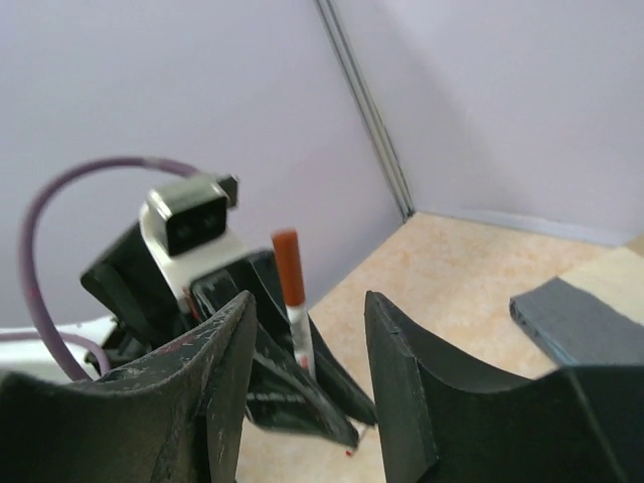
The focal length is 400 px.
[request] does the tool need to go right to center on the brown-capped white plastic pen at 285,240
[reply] No
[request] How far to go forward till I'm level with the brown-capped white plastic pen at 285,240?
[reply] 0.037 m
